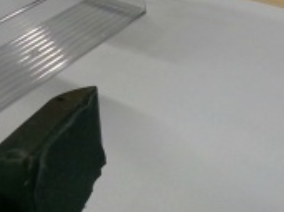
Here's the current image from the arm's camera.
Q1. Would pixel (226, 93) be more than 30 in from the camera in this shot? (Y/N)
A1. N

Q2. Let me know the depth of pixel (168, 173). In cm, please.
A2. That's 25.4 cm.

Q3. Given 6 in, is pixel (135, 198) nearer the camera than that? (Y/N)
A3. N

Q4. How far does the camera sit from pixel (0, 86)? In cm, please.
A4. Looks like 36.0 cm.

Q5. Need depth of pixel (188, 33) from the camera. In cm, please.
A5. I'd say 37.4 cm.

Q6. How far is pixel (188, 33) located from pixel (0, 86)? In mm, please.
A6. The distance is about 186 mm.

